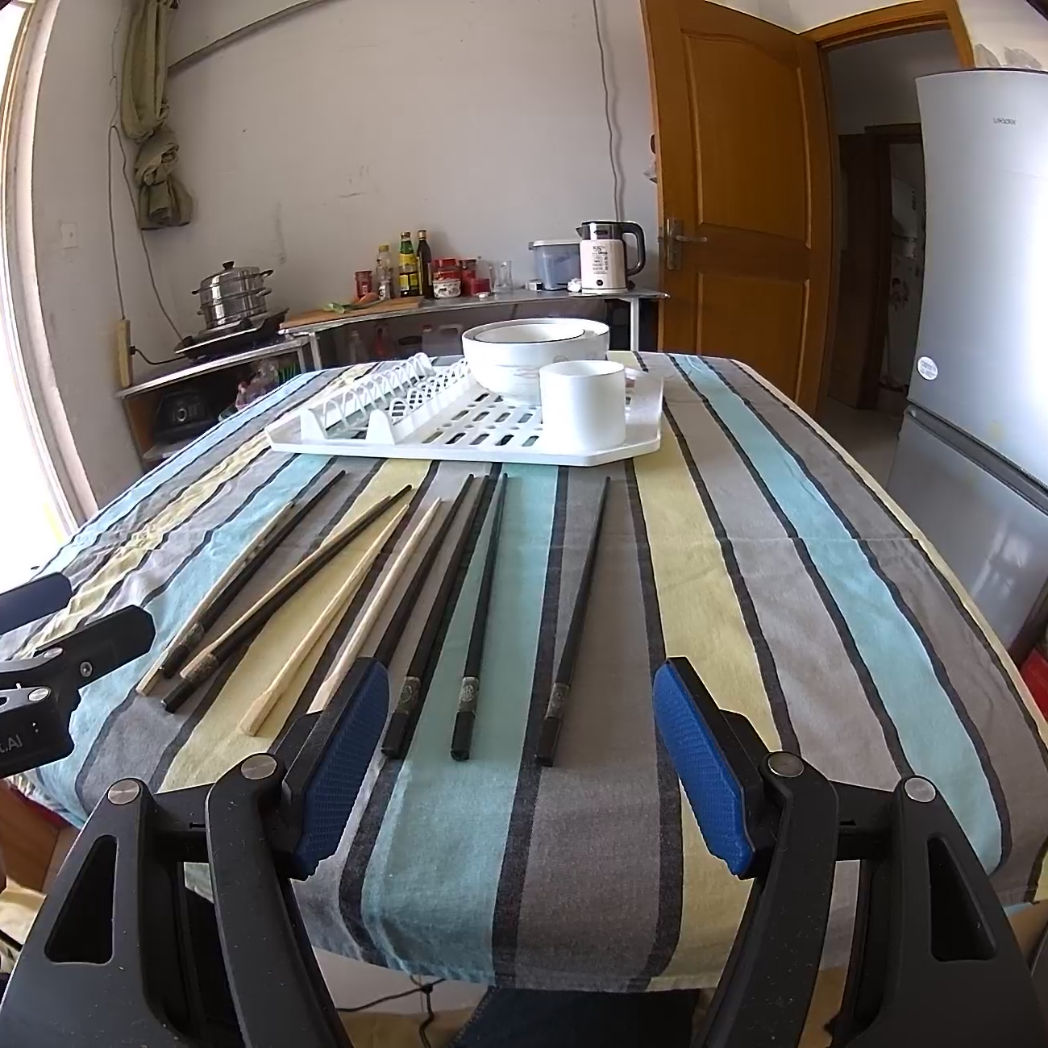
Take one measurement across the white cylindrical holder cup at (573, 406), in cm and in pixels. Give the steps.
Real size ≈ 6.5 cm
Opposite edges: (541, 406), (625, 406)
Apparent size = 625 - 541 = 84 px
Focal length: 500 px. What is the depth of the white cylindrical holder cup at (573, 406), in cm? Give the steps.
Distance from the camera = focal length * real size / apparent size = 500 * 6.5 / 84 = 38.7 cm
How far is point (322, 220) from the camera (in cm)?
147.5
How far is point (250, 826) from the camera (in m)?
0.057
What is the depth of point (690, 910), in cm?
11.7
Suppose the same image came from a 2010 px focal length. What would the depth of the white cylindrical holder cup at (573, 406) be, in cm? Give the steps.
Distance from the camera = focal length * real size / apparent size = 2010 * 6.5 / 84 = 155.5 cm
